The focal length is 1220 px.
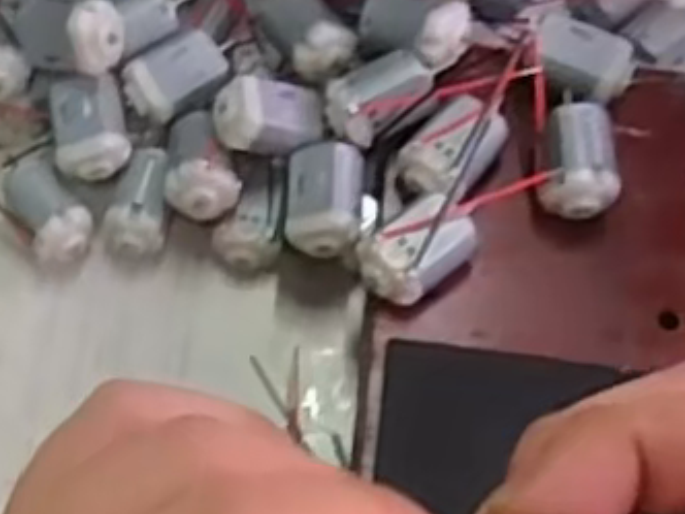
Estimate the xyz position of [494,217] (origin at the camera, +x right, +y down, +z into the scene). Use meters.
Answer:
(0.039, -0.010, 0.326)

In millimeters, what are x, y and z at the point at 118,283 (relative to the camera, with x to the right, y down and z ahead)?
(-62, 8, 337)

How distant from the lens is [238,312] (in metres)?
0.336

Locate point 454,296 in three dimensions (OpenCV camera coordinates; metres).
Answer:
(0.028, 0.010, 0.317)

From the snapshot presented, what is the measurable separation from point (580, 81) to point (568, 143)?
0.022 m

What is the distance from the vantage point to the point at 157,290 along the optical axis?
0.336 m

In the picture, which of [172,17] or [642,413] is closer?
[642,413]

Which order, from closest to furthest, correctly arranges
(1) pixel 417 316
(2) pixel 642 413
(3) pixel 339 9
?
(2) pixel 642 413, (1) pixel 417 316, (3) pixel 339 9

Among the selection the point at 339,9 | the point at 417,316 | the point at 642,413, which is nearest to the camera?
the point at 642,413

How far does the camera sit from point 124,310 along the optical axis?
0.332m

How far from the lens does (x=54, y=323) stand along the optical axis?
330mm

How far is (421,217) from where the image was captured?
0.305 metres

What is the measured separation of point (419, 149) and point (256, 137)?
4.2cm

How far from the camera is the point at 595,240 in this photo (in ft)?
1.068

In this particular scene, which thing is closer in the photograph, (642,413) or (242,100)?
(642,413)

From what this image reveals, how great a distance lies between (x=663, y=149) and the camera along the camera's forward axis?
337 mm

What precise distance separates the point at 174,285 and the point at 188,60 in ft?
0.203

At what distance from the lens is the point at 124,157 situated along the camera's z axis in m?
0.325

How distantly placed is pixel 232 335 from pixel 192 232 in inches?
1.25

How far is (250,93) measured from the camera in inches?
12.38

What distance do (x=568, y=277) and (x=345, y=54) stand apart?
84 millimetres

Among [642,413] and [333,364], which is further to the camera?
[333,364]
